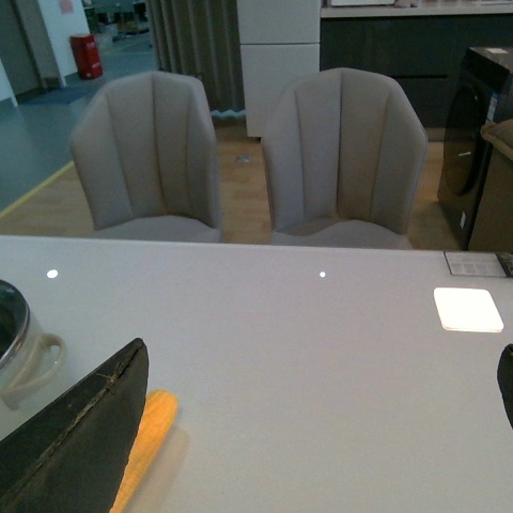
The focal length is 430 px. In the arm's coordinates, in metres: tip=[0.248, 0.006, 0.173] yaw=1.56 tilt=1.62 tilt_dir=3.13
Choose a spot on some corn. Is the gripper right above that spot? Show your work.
Corn: at (146, 433)
Going straight down, the gripper lands: below the image
Gap right in the image ≈ -0.159 m
Gap up in the image ≈ 0.220 m
Image right, in the arm's axes = (cos(yaw), sin(yaw)) = (cos(1.56), sin(1.56)) = (0.011, 1.000)
Image up, in the arm's axes = (-sin(yaw), cos(yaw)) = (-1.000, 0.011)
Move = gap right × image right + gap up × image up = -0.159 × (0.011, 1.000) + 0.220 × (-1.000, 0.011) = (-0.222, -0.157) m
New position = tip + move = (0.248, 0.006) + (-0.222, -0.157) = (0.026, -0.151) m
Distance to move = √((-0.222)² + (-0.157)²) = 0.272 m
Lined up (within 0.02 m)? 0.272 ≥ 0.02, so no
